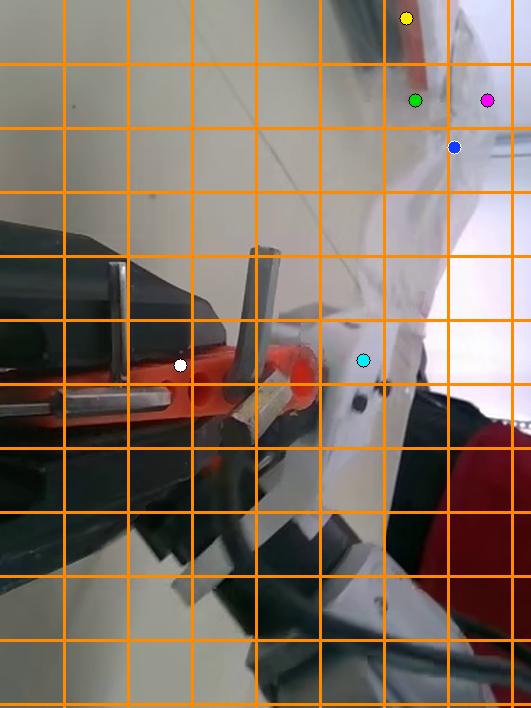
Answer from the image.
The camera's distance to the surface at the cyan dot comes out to 150 mm.
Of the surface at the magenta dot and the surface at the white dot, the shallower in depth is the surface at the white dot.
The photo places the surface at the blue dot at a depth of 562 mm.
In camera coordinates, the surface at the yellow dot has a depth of 380 mm.
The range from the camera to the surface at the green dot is 486 mm.
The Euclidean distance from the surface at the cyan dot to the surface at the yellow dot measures 343 mm.
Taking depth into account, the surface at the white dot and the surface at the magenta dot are 631 mm apart.
